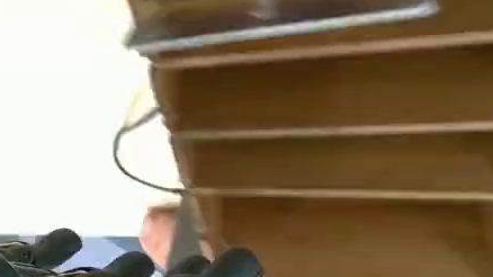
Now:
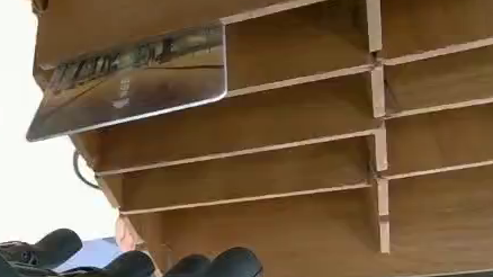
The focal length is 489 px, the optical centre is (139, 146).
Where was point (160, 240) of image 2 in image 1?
[220, 233]
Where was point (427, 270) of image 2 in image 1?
out of view
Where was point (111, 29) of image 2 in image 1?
out of view
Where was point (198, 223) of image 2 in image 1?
[268, 221]
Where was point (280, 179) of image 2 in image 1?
[398, 175]
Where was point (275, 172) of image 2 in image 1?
[391, 166]
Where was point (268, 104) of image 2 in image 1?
[406, 75]
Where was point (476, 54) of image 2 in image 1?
out of view
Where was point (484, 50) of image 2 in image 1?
out of view
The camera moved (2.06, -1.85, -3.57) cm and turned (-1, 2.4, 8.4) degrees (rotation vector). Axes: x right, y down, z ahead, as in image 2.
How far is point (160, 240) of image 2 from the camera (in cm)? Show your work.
Match in image 1: (220, 233)
Lens distortion: small
Corrected for the turn = (220, 233) rotated by (1, -2.4, -8.4) degrees = (210, 213)
Disparity in x = 210 - 160 = 50 px
Pixels from centre = 210 - 139 = 71 px
Depth = (focal length × move right - pixels from centre × move ahead) / disparity = (489 × 2.06 - 71 × (-3.57)) / 50 = (1007.34 - (-253.47)) / 50 = 1260.81 / 50 = 25.2 cm
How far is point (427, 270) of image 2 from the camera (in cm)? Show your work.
Match in image 1: out of view, so can't triangulate
Depth by eye ≈ 20.8 cm
